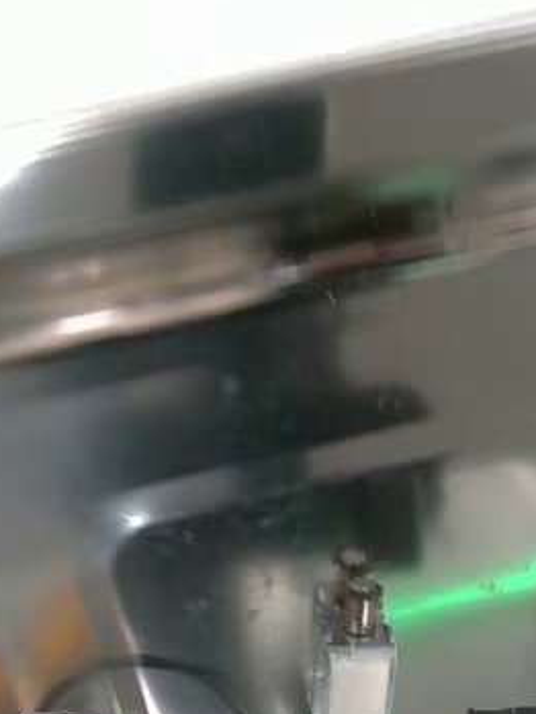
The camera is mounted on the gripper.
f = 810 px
- Can you tell how far the point at <19, 9> is from the camera?
A) 308mm B) 517mm C) 110mm D) 184mm
- C
- Please tell me the depth of the point at <520, 266> as seen from the camera.
A) 120mm B) 250mm C) 521mm
- A
- In this picture, how far from the camera is the point at <381, 381>?
A) 530mm B) 256mm C) 124mm D) 1096mm
- C
- From where this photo was taken, how far away is the point at <9, 600>?
A) 130mm B) 70mm
- A
- distance from the point at <144, 277> to the point at <1, 76>?
A) 34mm B) 18mm
- A
- Is the point at <1, 76> less than 200mm from the camera?
A) Yes B) No
- A
